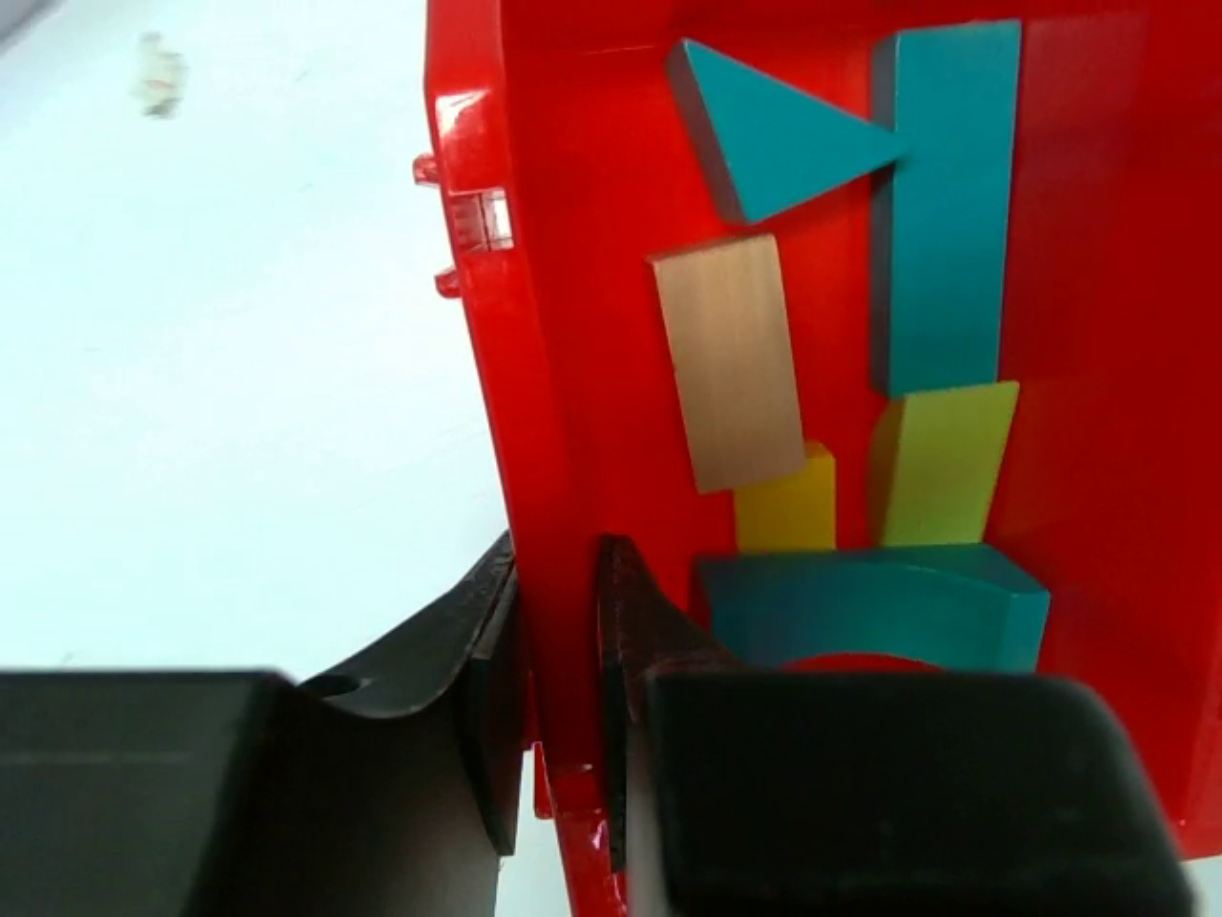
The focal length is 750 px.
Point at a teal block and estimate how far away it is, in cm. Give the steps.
Pixel: (944, 85)
Edges: (873, 209), (1009, 209)
Size in pixels = 1009 - 873 = 136 px
Real size ≈ 2.9 cm
Distance from the camera = focal length × real size / size in pixels = 750 × 2.9 / 136 = 16.0 cm
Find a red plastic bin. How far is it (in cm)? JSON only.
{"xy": [1104, 209], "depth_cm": 14.6}
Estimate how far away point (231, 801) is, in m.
0.04
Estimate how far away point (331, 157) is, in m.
0.29
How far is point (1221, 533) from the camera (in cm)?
13.4
